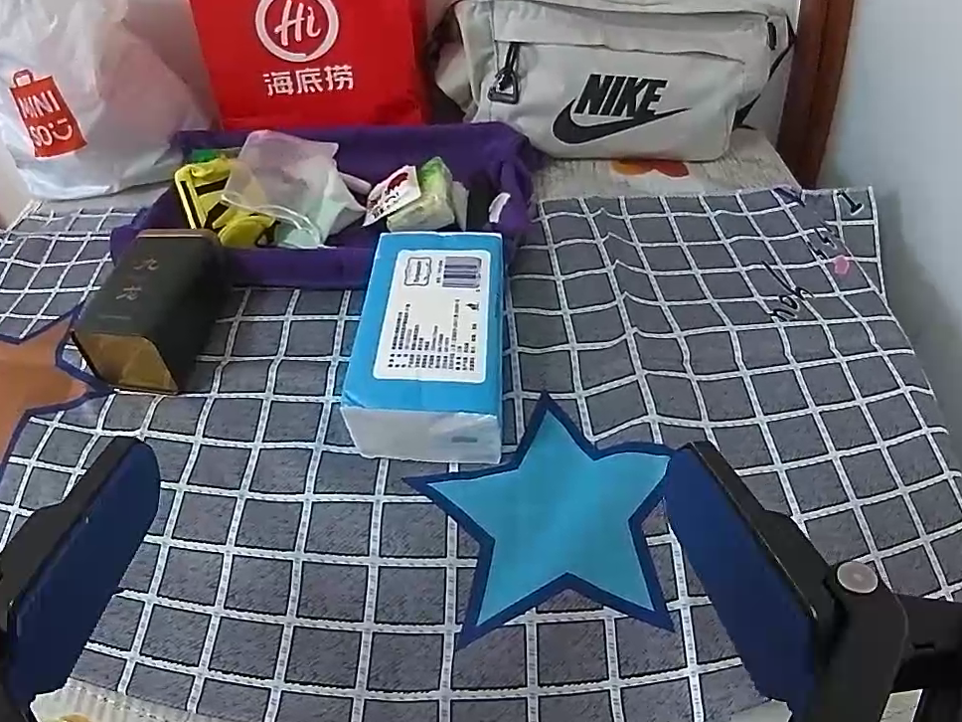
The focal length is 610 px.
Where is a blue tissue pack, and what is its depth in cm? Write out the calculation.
Position in the image: (419, 393)
Endpoints: (354, 345), (502, 348)
Size in the image = sqrt((502 - 354)^2 + (348 - 345)^2) = 148 px
True size: about 8.9 cm
Distance = focal length * true size / size in the image = 610 * 8.9 / 148 = 36.7 cm
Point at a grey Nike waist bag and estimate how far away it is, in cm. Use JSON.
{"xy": [590, 70], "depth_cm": 55.9}
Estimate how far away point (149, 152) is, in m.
0.616
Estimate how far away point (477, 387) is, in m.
0.337
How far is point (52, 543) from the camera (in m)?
0.071
